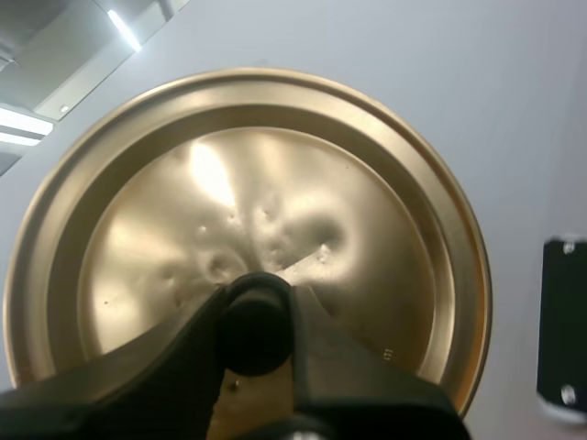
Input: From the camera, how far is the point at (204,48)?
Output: 14.4 inches
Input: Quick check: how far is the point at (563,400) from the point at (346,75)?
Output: 21.0 inches
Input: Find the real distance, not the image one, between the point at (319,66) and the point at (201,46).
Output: 4.9 inches
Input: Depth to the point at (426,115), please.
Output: 16.1 inches
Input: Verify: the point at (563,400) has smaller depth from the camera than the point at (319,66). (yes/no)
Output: no
